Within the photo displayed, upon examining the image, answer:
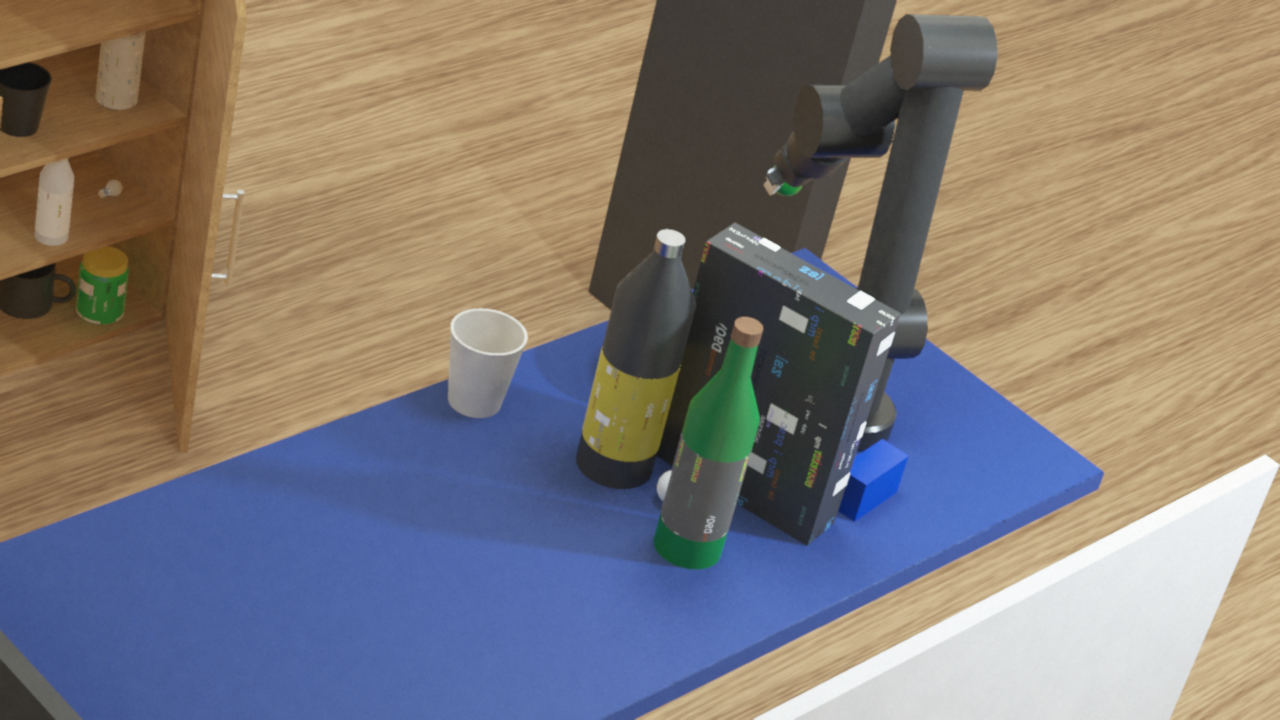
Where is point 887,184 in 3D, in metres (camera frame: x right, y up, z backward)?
(0.276, 0.195, -3.061)

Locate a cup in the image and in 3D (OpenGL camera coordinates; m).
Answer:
(483,360), at (-0.174, -0.001, -3.052)

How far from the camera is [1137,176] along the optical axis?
5.667 meters

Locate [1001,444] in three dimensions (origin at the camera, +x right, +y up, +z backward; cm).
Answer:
(43.1, -10.1, -328.1)

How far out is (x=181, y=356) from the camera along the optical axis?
4343mm

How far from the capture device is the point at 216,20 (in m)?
4.098

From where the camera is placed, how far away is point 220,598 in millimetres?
2786

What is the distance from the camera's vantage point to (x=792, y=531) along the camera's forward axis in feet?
10.011

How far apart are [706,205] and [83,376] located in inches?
41.96

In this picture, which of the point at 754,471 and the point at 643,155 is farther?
the point at 643,155

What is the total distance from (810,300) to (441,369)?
71.35 inches

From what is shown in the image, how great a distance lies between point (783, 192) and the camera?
338.3 centimetres

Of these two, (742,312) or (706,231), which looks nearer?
(742,312)

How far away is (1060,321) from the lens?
16.931 ft

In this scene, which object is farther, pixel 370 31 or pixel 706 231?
pixel 370 31

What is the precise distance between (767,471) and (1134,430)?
2.023m

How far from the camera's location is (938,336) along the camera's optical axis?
503.5 centimetres

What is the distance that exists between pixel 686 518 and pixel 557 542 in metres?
0.144
